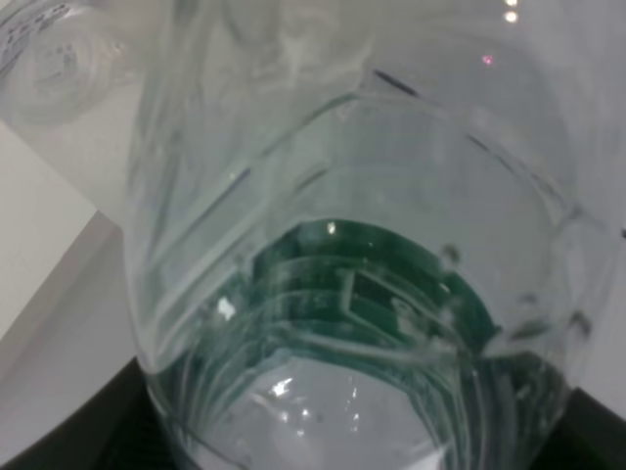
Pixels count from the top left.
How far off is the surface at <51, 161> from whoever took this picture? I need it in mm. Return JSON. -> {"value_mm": 246}
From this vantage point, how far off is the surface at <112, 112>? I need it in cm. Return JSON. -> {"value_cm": 25.8}
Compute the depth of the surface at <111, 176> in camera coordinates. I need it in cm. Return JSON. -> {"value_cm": 28.8}
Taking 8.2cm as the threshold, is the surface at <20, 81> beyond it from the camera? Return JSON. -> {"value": true}
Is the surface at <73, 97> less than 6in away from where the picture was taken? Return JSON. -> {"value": false}
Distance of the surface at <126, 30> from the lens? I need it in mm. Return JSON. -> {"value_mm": 232}
